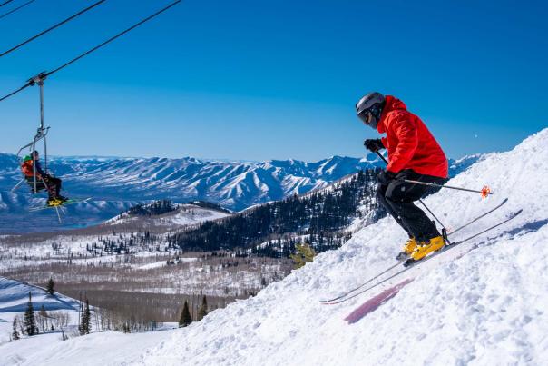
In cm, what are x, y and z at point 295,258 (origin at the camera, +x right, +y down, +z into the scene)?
(252, 890, 4994)

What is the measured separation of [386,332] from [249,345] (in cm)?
595

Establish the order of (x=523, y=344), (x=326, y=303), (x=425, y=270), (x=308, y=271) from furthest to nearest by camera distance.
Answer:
(x=308, y=271), (x=326, y=303), (x=425, y=270), (x=523, y=344)

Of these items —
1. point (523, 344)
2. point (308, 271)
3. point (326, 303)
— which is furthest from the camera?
point (308, 271)

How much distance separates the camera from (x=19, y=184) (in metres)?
17.0

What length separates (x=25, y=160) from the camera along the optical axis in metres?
17.7

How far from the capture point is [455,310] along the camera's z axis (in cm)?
710

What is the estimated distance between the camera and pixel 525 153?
658 inches

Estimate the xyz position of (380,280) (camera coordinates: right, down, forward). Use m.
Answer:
(2.76, 2.52, 10.95)

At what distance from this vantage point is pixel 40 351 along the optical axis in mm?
45000

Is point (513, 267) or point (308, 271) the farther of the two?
point (308, 271)

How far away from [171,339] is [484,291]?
1406 centimetres

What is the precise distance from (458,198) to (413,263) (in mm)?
7638

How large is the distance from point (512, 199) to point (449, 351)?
25.8ft

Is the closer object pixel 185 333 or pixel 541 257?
pixel 541 257

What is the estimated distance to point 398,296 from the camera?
29.0 ft

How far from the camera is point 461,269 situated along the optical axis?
26.9 feet

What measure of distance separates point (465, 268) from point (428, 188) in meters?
1.77

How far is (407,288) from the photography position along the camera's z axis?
8898mm

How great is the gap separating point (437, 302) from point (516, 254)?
1.65m

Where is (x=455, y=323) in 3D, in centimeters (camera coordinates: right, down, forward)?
(291, 225, 675)

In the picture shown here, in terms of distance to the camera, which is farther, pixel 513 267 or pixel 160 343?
pixel 160 343

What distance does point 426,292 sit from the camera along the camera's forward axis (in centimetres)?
813
